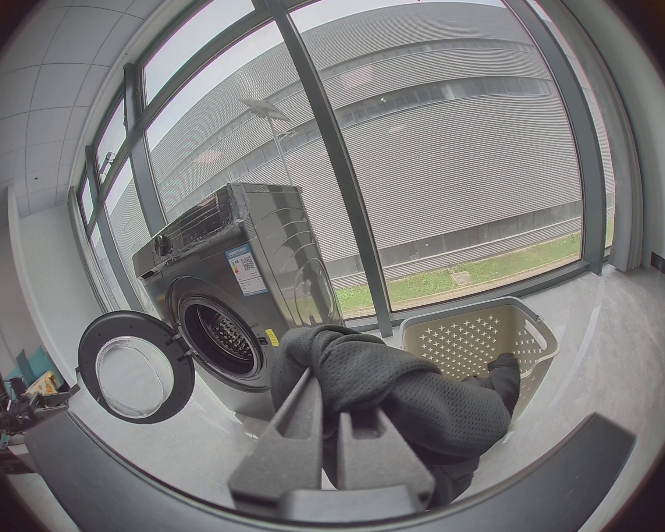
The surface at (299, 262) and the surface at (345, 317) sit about 27.1 in from each other.
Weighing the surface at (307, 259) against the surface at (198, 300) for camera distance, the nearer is the surface at (198, 300).
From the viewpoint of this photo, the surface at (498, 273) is 34.2 in away.
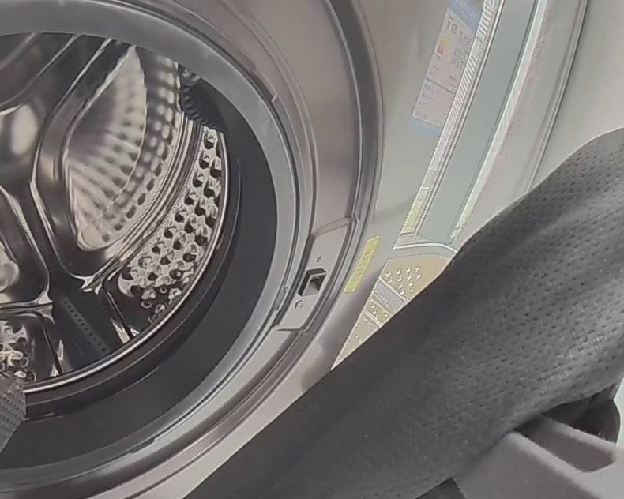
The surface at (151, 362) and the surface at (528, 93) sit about 82.5 in from each other.
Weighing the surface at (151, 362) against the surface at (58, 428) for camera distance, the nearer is the surface at (58, 428).
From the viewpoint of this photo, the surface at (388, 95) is 10.4 in away.
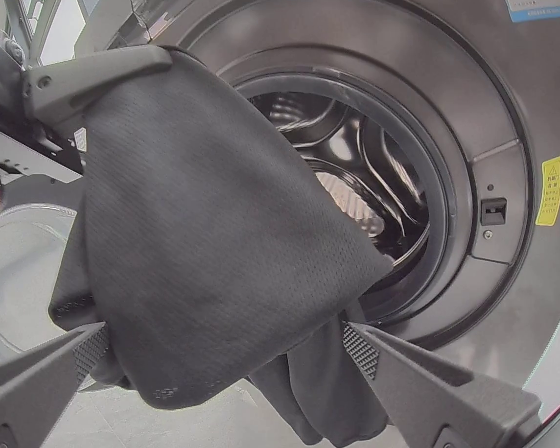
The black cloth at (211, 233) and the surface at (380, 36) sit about 7.2 in from each other.
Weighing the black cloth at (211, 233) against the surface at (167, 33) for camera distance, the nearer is the black cloth at (211, 233).
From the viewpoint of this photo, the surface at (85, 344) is 2.8 in away.
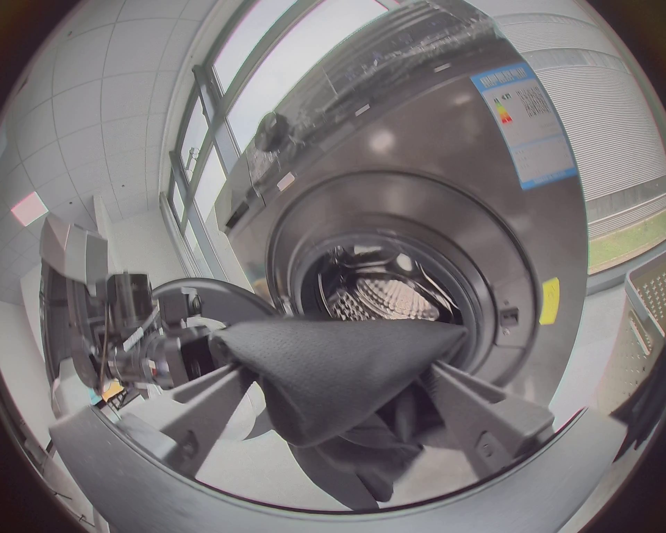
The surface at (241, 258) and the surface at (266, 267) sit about 4.0 in from each other.
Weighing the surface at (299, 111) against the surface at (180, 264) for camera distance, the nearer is the surface at (299, 111).
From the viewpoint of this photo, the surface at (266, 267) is 14.0 in away.
